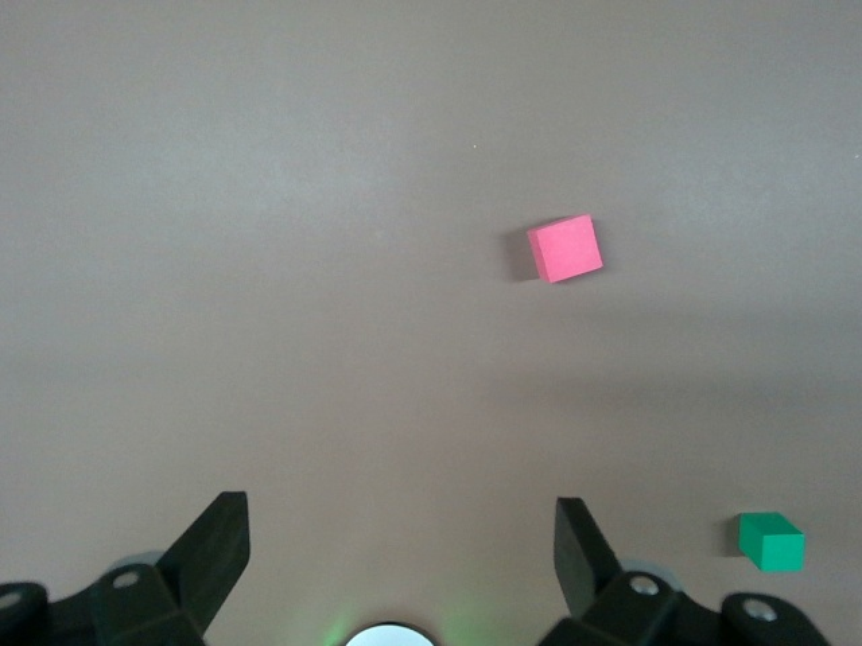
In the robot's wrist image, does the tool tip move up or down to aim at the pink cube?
Go up.
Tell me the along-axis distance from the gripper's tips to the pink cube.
Around 40.8 centimetres forward.
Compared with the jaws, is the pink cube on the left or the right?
The pink cube? right.
